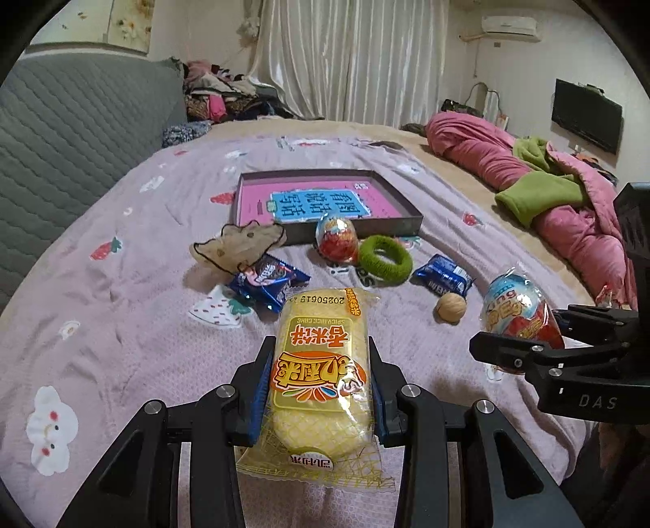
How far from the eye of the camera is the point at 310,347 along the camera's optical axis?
0.315ft

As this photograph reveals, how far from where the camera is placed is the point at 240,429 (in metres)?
0.063

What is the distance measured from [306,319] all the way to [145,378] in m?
0.176

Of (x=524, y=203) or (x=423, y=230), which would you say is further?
(x=524, y=203)

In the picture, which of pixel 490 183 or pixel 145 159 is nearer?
pixel 490 183

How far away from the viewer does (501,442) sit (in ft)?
0.156

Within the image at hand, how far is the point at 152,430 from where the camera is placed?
0.051m

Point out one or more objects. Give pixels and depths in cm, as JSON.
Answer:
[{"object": "tray", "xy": [406, 223], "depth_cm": 38.9}, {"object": "rice cake packet", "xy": [321, 366], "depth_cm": 8.9}]

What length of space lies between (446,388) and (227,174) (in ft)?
1.953

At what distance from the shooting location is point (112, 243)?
302 mm

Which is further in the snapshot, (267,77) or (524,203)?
(267,77)

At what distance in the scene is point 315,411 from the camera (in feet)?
0.248

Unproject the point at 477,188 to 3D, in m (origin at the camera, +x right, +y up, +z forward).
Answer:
(0.517, 0.298, 0.675)

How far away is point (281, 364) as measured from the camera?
91 millimetres

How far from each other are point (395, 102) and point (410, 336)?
311.6 cm

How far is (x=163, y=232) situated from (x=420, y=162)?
0.762 m

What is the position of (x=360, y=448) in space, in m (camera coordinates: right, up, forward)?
(0.013, -0.056, 0.069)

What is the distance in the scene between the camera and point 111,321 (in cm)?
20.6
